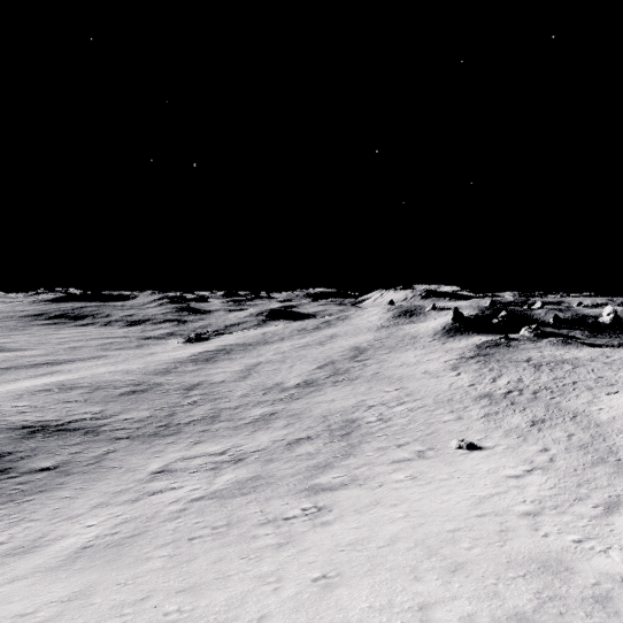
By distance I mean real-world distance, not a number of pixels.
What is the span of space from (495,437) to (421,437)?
192 inches

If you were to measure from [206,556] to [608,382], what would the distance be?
3673cm

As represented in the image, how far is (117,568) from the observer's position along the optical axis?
42.3ft

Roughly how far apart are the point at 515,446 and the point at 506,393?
12.7 m

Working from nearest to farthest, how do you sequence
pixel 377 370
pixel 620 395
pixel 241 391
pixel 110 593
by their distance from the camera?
pixel 110 593
pixel 620 395
pixel 241 391
pixel 377 370

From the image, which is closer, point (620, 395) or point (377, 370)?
point (620, 395)

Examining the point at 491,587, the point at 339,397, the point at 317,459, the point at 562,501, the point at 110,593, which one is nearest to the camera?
the point at 491,587

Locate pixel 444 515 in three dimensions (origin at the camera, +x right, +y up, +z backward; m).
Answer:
(5.36, -8.38, -14.83)

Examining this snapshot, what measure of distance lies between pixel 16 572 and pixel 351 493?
14.5m

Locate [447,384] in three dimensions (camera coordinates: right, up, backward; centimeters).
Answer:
(1477, -826, -4065)

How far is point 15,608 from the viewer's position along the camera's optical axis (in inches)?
433

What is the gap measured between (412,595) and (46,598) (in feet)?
38.9

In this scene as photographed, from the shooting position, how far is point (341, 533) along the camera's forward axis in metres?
14.0

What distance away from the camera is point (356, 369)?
52630 millimetres

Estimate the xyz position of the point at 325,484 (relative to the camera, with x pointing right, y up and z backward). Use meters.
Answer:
(0.76, -9.74, -20.04)

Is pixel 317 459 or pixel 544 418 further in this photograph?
pixel 544 418

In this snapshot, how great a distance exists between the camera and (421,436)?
2739 centimetres

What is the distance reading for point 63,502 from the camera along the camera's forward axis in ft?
65.3

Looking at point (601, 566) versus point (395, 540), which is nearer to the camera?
point (601, 566)

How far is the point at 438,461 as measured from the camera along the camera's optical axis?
22.1m

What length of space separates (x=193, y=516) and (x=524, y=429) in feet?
72.6

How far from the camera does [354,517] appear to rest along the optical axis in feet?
50.4

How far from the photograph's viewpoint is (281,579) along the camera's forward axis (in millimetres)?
11119
